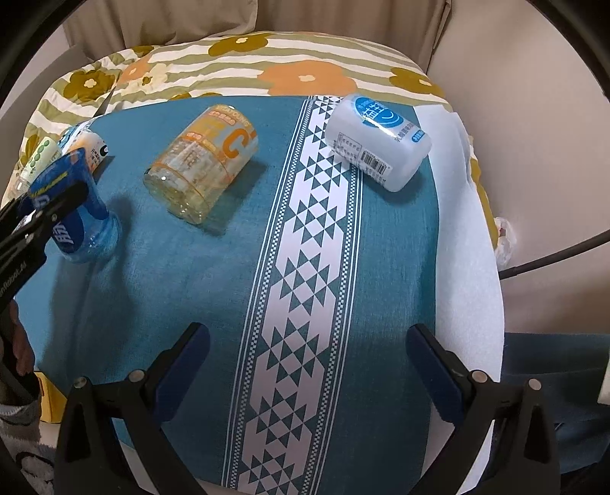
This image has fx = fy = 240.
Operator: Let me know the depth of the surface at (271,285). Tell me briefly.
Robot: The surface at (271,285) sits 161 millimetres from the camera.
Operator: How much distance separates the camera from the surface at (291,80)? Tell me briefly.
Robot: The range from the camera to the surface at (291,80) is 533 millimetres.
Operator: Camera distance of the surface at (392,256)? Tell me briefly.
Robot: The surface at (392,256) has a depth from the camera of 172 millimetres.
